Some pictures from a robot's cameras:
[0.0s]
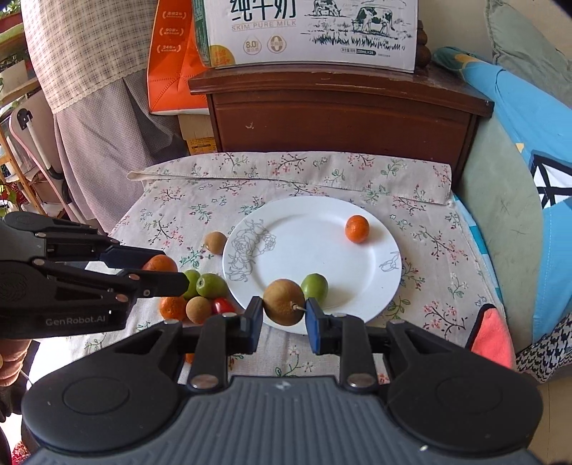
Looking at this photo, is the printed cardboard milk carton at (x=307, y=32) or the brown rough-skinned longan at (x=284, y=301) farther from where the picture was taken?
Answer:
The printed cardboard milk carton
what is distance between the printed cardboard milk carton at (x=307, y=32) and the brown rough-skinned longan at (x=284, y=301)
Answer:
408 millimeters
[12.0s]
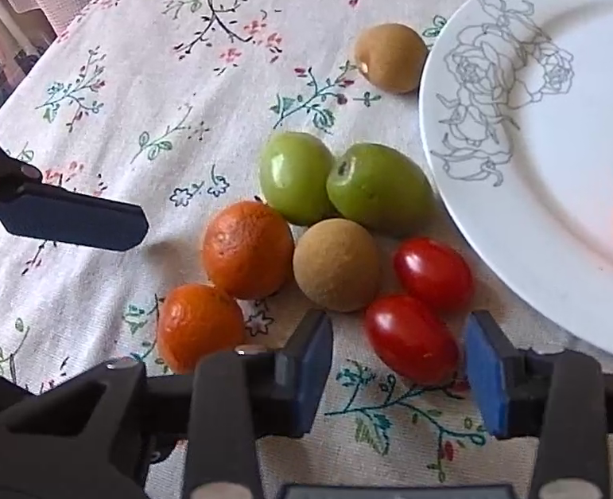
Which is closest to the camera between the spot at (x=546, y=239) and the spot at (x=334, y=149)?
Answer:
The spot at (x=546, y=239)
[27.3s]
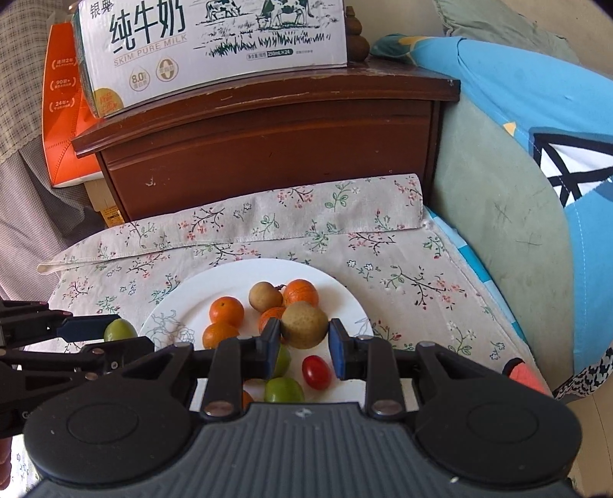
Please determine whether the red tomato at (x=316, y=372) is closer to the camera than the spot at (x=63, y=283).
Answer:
Yes
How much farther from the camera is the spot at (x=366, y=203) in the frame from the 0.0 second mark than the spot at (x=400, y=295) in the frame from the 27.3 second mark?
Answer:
120 millimeters
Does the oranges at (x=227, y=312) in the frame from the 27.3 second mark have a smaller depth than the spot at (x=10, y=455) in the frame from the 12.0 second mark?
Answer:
No
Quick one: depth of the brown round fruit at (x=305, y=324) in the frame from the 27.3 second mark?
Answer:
136 millimeters
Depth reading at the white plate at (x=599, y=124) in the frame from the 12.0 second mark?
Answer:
197 millimeters
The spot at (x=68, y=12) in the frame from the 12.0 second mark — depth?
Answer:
580 millimeters
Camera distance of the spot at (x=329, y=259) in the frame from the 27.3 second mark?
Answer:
308 millimeters
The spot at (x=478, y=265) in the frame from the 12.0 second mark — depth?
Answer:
186 millimeters
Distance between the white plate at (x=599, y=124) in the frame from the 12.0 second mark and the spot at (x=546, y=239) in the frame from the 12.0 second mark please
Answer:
60 millimeters
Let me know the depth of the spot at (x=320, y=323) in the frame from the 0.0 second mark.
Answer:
101 millimeters
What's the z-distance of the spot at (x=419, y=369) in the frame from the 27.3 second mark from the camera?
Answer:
80 millimeters
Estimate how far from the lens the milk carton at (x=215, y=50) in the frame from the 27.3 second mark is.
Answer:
268 millimeters
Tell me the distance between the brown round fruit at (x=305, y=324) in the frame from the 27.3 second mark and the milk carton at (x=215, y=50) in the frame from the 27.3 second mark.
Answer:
332 millimeters
